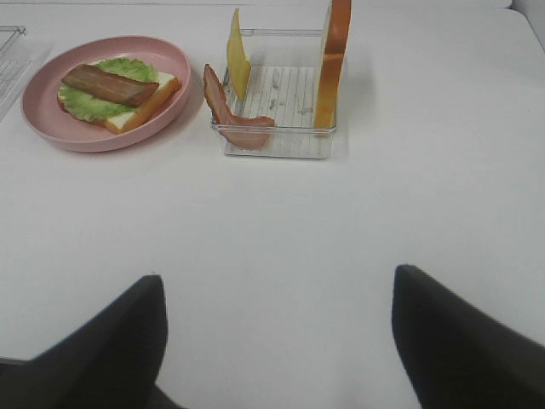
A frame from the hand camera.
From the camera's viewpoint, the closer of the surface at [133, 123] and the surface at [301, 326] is the surface at [301, 326].
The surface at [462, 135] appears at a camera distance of 49 centimetres.
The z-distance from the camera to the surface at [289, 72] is 57 centimetres.
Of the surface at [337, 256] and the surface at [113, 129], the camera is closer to the surface at [337, 256].
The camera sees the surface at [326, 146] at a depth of 46 centimetres.
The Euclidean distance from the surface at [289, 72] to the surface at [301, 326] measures 35 centimetres.
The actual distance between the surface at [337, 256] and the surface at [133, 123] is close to 28 centimetres.
